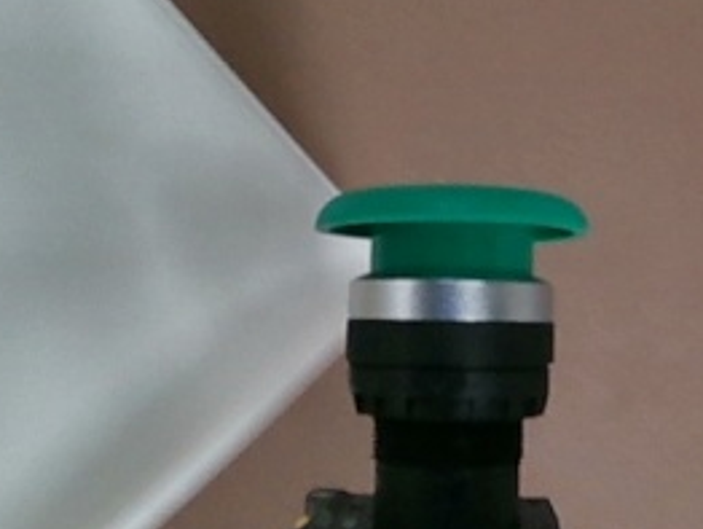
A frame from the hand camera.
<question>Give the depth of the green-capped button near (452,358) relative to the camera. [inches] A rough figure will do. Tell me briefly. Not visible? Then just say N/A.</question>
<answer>From the lens, the green-capped button near (452,358) is about 5 inches away.</answer>
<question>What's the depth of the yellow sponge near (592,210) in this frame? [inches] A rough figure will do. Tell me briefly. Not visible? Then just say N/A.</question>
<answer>N/A</answer>
